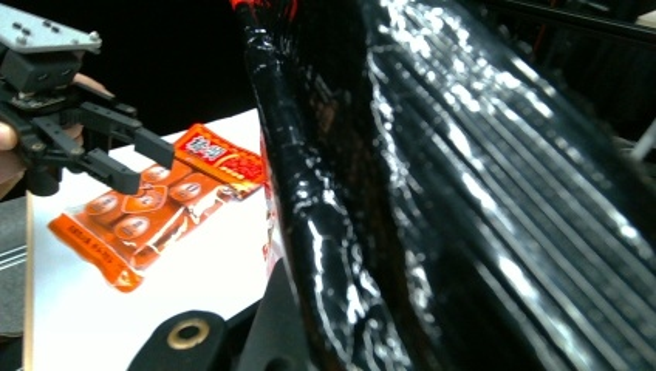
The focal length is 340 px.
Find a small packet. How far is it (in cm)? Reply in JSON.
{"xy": [121, 228], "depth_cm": 40.6}
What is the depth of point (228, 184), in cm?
47.6
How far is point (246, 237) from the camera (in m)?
0.42
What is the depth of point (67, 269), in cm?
38.4
